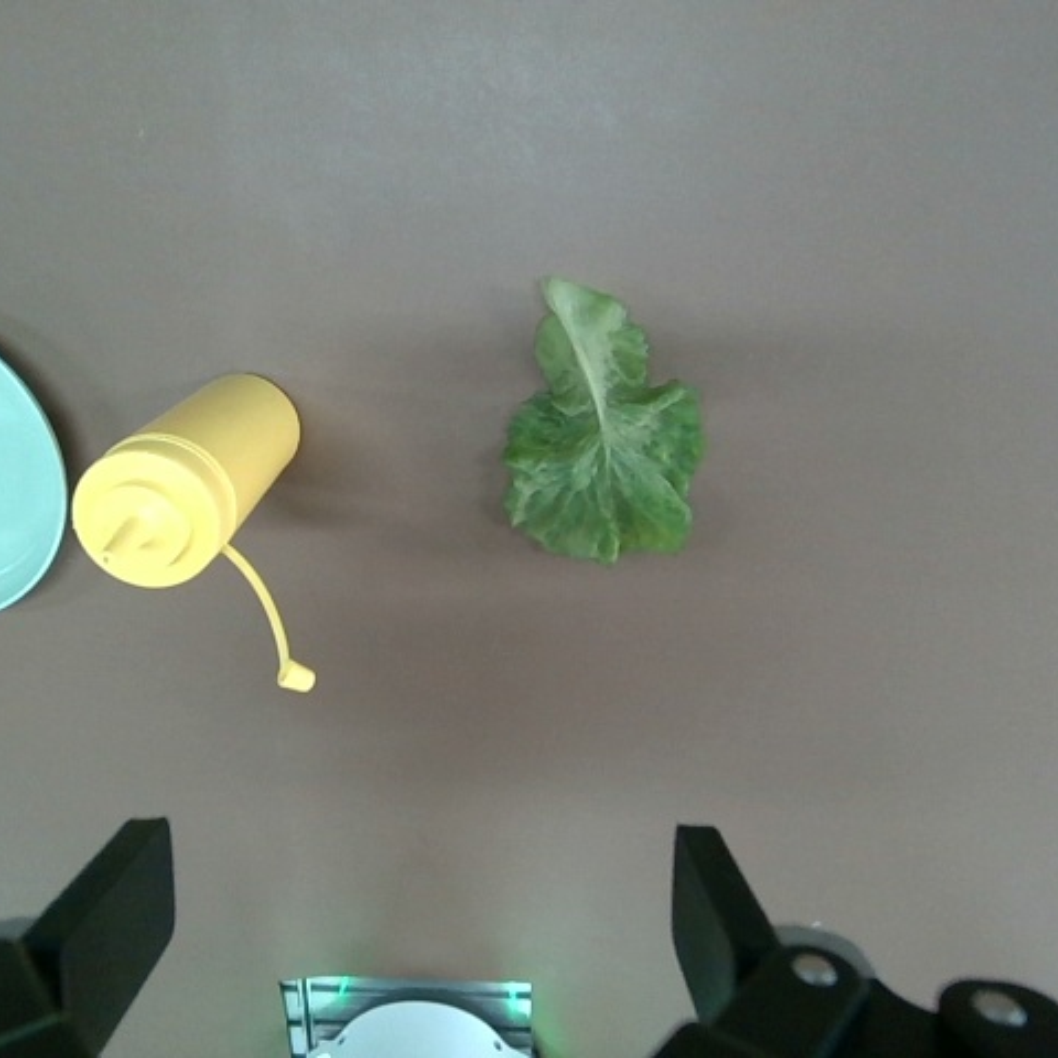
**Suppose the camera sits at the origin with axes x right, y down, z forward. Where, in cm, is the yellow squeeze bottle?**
-13.1, -1.1, 34.2

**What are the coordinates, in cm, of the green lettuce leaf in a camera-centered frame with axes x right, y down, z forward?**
6.5, -4.6, 48.6

